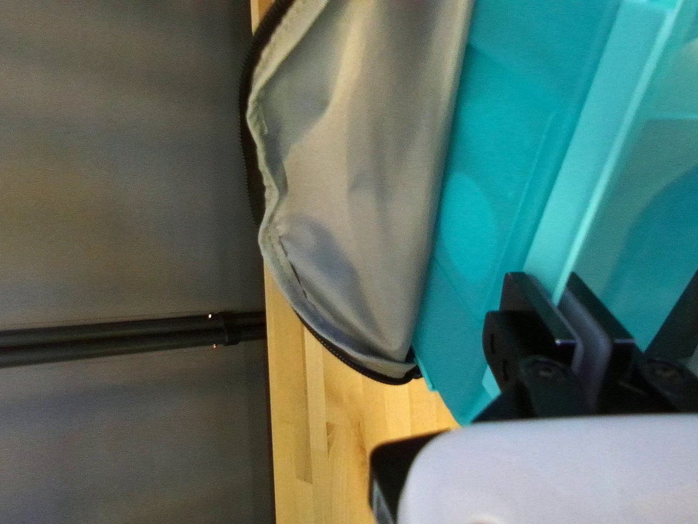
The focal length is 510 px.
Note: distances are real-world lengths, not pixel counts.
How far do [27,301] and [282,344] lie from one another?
298mm

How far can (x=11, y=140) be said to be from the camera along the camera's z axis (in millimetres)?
583

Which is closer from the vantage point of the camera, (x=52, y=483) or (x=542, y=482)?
(x=542, y=482)

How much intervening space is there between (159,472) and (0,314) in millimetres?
269

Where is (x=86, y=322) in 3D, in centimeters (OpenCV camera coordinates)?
(-32.1, 7.4, 61.9)

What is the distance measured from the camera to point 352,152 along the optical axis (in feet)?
0.716

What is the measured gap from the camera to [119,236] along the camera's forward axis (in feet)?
2.132

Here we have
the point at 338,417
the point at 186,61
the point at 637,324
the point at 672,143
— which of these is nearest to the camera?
the point at 672,143

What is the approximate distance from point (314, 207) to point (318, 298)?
42mm

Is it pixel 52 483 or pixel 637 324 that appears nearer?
pixel 637 324

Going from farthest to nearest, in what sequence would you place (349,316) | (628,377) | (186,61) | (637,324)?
(186,61), (349,316), (637,324), (628,377)

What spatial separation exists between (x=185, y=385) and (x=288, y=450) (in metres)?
0.201

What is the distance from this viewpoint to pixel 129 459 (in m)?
0.625

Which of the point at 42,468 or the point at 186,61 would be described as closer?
the point at 42,468

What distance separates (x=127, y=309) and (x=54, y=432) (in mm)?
161

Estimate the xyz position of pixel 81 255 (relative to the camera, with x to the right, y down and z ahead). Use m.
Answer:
(-0.326, -0.008, 0.621)

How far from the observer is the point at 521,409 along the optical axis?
10.9 cm

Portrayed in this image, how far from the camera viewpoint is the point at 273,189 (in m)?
0.224

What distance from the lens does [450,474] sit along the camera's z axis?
0.074 meters

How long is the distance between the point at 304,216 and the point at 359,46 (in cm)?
7.4

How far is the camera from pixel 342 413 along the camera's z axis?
1.610ft

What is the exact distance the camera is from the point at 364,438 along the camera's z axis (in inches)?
18.45

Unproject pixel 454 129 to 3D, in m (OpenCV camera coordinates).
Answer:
(0.044, -0.055, 0.215)
